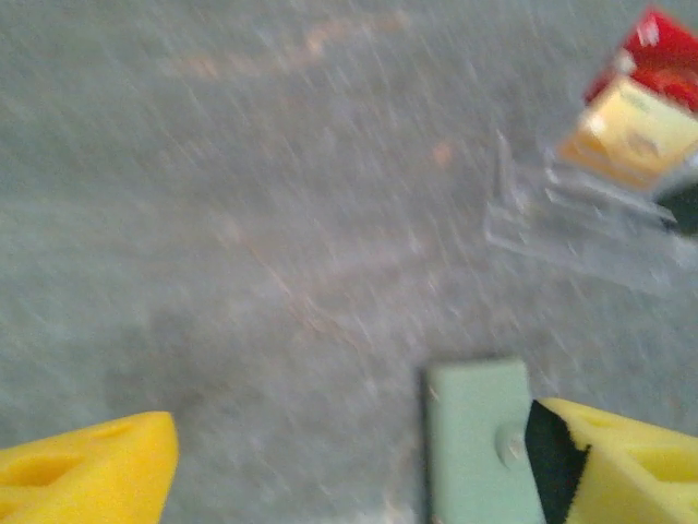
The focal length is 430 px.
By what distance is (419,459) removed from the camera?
0.855 ft

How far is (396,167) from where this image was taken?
0.286m

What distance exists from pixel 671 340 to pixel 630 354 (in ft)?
0.180

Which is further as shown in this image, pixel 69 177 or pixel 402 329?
pixel 402 329

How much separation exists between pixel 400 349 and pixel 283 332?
0.076 meters

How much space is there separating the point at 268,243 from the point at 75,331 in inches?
4.12

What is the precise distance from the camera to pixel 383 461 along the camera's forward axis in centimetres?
25.2

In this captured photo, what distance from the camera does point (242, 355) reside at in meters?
0.231

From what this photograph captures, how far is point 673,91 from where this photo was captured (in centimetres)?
25.2

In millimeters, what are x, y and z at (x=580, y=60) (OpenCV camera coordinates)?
(210, -179, 376)

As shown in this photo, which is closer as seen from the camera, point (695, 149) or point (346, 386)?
point (346, 386)

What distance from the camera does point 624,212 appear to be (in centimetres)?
33.4

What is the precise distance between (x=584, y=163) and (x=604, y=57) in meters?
0.180

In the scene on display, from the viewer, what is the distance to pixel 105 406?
0.666ft

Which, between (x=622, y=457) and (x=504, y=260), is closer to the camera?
(x=622, y=457)

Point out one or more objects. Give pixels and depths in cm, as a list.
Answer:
- card holder [480, 442]: 26.1 cm

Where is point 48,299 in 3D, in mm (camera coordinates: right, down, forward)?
(-140, 17, 201)

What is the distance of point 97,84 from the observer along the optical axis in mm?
223
